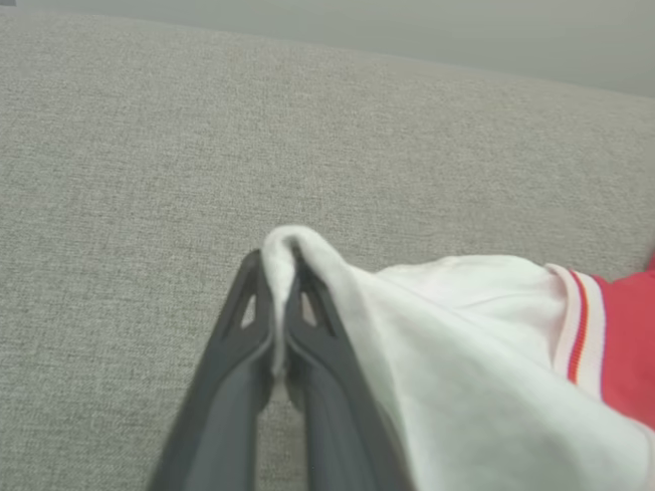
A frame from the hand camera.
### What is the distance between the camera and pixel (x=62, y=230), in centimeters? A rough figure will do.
approximately 20 centimeters

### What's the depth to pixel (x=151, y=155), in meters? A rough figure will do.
approximately 0.24 meters

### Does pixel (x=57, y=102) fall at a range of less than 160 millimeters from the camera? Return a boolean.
false

